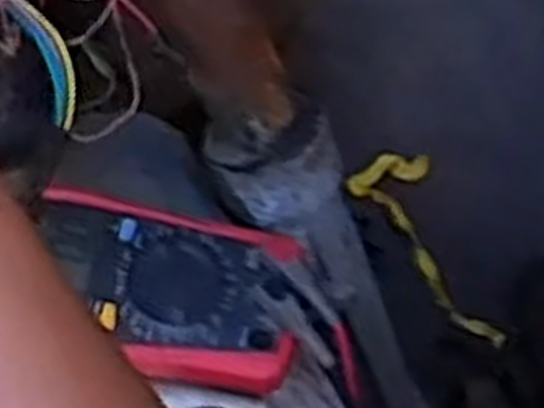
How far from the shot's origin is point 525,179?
120.6cm

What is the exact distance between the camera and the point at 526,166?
3.985 feet

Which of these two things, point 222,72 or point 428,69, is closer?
point 222,72

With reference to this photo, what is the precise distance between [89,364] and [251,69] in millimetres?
264

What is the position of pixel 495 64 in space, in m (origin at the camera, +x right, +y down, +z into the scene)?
(0.230, -0.143, 1.260)

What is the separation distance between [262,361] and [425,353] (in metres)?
0.60

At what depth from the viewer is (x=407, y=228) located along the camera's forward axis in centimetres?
117.8

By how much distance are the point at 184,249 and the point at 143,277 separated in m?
0.02

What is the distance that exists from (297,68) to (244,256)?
735 millimetres

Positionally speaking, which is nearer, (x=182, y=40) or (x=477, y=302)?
(x=182, y=40)

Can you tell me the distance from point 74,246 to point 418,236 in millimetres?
674

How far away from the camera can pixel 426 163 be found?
1.22 metres

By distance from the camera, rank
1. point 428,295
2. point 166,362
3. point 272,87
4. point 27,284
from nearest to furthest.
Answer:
point 27,284 < point 166,362 < point 272,87 < point 428,295

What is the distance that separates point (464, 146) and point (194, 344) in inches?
29.86

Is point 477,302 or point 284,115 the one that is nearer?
point 284,115

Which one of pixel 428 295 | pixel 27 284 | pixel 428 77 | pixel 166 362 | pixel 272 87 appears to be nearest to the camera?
pixel 27 284

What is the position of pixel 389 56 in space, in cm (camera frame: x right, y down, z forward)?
(12.1, -15.2, 126.4)

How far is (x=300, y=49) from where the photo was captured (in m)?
1.26

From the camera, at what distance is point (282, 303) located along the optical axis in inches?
20.63

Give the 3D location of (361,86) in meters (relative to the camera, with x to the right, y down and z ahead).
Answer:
(0.091, -0.121, 1.257)

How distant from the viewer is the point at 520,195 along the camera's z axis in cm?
119.6

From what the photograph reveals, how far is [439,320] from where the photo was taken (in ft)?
3.70

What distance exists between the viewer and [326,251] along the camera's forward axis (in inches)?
25.24
